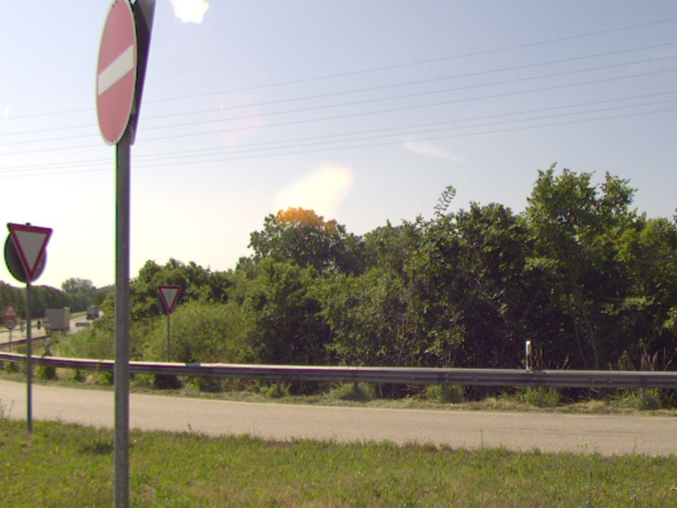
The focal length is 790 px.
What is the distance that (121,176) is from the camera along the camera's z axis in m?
4.30

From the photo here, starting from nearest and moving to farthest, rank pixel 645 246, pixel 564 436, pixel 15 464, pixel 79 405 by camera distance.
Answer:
pixel 15 464, pixel 564 436, pixel 79 405, pixel 645 246

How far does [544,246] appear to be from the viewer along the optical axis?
22.4 m

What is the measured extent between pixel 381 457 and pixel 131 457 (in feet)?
8.43

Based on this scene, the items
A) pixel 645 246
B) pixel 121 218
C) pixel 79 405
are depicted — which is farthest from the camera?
pixel 645 246

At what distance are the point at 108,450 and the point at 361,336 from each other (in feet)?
55.6

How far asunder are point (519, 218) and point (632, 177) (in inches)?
128

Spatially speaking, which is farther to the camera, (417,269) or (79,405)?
(417,269)

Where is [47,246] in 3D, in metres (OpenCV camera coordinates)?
(-3.92, -0.08, 10.82)

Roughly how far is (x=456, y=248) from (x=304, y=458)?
14.4 m

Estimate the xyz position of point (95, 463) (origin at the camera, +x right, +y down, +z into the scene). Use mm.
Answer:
(-2490, 2070, 8014)

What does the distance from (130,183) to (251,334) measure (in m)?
26.6

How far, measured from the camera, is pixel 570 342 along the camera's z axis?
78.2 feet

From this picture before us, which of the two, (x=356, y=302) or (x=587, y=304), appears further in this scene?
(x=356, y=302)

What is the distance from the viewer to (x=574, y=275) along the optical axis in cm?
2158

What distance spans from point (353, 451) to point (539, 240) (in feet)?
46.8

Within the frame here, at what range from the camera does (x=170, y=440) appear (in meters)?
9.87

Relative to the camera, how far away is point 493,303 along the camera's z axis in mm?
23019

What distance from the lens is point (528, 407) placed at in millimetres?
14993

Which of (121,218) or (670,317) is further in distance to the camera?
(670,317)

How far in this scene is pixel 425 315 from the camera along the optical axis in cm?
2400

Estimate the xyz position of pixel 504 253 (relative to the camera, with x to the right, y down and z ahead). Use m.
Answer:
(4.81, 0.00, 22.83)

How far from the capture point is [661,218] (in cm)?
2203
